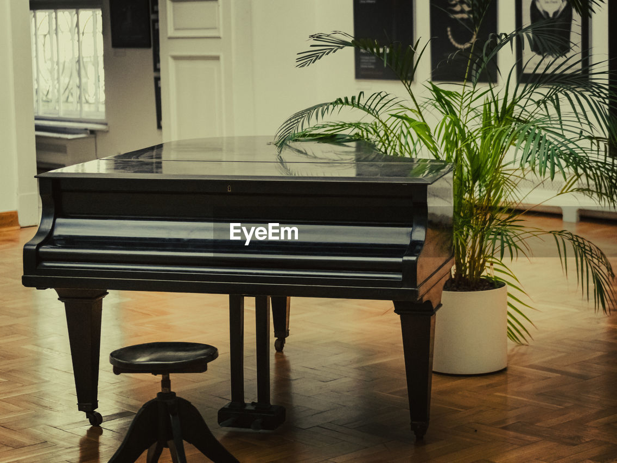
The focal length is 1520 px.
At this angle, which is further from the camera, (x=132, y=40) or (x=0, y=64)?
(x=132, y=40)

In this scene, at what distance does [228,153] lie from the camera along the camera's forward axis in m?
5.74

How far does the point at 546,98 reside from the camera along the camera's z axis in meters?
5.57

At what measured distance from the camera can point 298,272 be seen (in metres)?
4.47

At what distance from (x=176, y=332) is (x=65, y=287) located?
250 centimetres

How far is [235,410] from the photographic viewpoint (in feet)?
17.3

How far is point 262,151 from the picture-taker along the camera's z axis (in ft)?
19.2

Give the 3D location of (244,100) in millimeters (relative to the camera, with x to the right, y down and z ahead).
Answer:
(-528, -1079, 12561)

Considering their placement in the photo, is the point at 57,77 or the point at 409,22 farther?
the point at 57,77

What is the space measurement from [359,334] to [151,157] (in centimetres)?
201

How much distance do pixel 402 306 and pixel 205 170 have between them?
2.57ft

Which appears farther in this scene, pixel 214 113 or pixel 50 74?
pixel 50 74

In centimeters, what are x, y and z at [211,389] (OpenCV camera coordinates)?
(-37, 61, 590)

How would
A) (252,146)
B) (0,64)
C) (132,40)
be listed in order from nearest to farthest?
(252,146) → (0,64) → (132,40)

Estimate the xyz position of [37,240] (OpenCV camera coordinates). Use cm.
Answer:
(-85, 3, 479)

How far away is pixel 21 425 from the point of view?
528cm

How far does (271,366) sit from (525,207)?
21.3 ft

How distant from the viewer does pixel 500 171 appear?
19.5ft

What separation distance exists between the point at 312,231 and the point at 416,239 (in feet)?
1.07

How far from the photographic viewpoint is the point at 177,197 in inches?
187

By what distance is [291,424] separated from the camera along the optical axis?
207 inches

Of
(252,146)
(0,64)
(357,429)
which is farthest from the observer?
(0,64)

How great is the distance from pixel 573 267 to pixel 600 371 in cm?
332
